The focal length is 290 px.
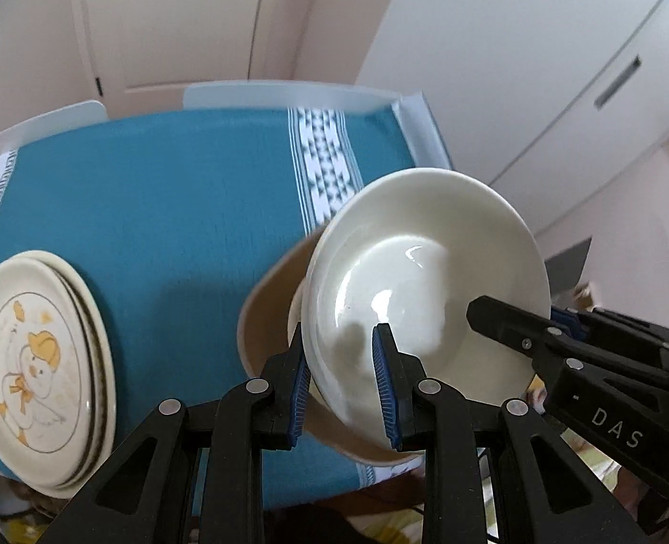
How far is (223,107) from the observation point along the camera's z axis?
0.956 feet

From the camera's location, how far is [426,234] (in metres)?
0.152

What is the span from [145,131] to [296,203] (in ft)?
0.663

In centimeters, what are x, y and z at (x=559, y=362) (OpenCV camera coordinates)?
(8.8, 3.5, 8.6)

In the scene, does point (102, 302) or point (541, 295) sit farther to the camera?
point (102, 302)

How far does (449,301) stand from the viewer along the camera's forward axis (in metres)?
0.158

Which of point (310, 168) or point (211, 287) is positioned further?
point (310, 168)

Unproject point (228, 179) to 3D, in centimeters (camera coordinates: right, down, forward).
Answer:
(-10.0, -8.7, 25.2)

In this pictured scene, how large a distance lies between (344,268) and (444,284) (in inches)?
2.37

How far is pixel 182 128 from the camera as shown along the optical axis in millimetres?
264

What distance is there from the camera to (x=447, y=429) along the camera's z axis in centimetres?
6.0

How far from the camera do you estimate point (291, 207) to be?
0.847 ft

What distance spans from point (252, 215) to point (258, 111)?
15.7 centimetres

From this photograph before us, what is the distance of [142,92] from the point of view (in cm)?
85.9

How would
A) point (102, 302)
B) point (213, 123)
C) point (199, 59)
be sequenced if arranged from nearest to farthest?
point (102, 302), point (213, 123), point (199, 59)

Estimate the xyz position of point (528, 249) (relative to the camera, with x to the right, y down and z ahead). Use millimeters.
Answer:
(102, -12, 130)

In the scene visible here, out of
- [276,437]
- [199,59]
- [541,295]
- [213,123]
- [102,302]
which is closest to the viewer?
[276,437]

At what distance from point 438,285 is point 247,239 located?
0.154 meters

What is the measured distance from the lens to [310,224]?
0.255m

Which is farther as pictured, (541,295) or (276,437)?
(541,295)

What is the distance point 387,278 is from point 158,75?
4.175ft

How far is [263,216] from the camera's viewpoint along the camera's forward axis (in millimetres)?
246

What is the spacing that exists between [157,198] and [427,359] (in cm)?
25.2
